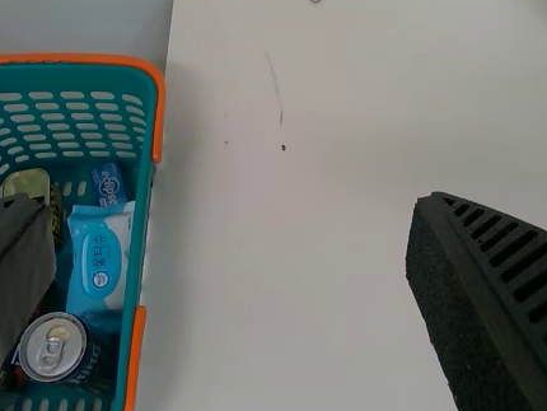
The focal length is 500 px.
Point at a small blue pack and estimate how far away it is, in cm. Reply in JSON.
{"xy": [108, 183], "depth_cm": 60.8}
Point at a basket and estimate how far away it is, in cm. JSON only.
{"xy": [140, 236], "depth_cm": 39.6}
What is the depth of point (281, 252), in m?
0.452
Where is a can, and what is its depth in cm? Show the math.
Location: (52, 346)
Edges: (63, 382), (75, 317)
Size in the image = sqrt((75 - 63)^2 + (382 - 317)^2) = 66 px
Real size: about 5.0 cm
Depth = focal length * real size / size in the image = 500 * 5.0 / 66 = 37.9 cm
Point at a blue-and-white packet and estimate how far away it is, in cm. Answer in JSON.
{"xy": [101, 258], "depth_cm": 53.2}
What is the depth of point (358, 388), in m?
0.401
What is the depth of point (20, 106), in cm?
54.4
